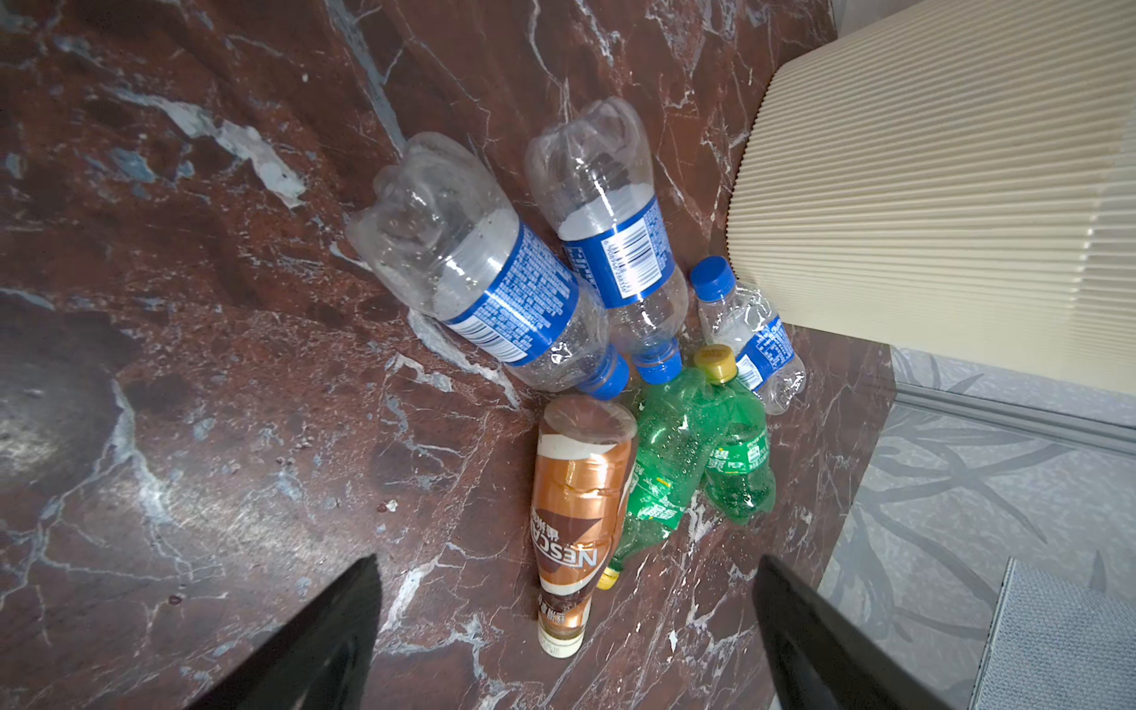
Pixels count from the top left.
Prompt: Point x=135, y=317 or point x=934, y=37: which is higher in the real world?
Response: The one that's higher is point x=934, y=37.

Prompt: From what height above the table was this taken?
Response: The camera is 20.5cm above the table.

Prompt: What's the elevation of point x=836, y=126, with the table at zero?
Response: Measured up from the table, point x=836, y=126 is at 7.1cm.

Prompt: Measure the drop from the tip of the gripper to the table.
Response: The tool tip's height over the table is 14.0cm.

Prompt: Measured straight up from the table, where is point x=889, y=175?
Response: Relative to the table, the height of point x=889, y=175 is 11.3cm.

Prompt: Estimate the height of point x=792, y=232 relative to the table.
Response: Relative to the table, the height of point x=792, y=232 is 5.7cm.

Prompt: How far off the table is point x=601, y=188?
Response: Point x=601, y=188 is 5.7cm above the table.

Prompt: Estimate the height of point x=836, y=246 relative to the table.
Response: Point x=836, y=246 is 8.8cm above the table.

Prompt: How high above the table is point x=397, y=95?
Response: Measured up from the table, point x=397, y=95 is at 0.0cm.

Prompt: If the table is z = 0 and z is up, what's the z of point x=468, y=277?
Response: Point x=468, y=277 is 5.9cm above the table.

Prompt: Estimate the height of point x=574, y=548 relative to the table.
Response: Measured up from the table, point x=574, y=548 is at 5.1cm.

